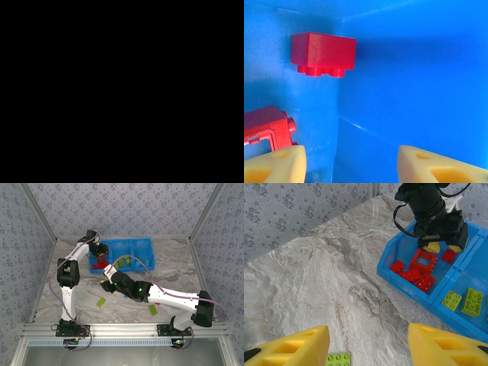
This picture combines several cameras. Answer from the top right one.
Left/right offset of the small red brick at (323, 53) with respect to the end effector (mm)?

Best guess: 16 millimeters to the left.

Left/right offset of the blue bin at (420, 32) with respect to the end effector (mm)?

Best guess: 32 millimeters to the right.

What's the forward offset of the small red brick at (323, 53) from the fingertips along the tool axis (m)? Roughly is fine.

Roughly 0.04 meters ahead of the tips.

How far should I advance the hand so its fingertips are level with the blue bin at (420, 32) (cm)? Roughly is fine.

3 centimeters along the approach axis.

